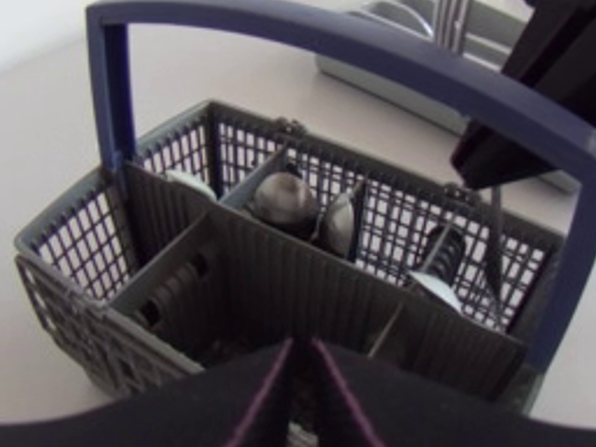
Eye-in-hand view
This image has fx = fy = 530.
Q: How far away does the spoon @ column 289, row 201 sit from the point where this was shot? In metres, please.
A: 0.253 m, roughly.
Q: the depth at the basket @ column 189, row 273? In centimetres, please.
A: The camera is 24.6 cm from the basket @ column 189, row 273.
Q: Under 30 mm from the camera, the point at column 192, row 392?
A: no
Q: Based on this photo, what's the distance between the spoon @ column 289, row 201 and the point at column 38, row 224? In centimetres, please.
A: Somewhere around 12.2 cm.
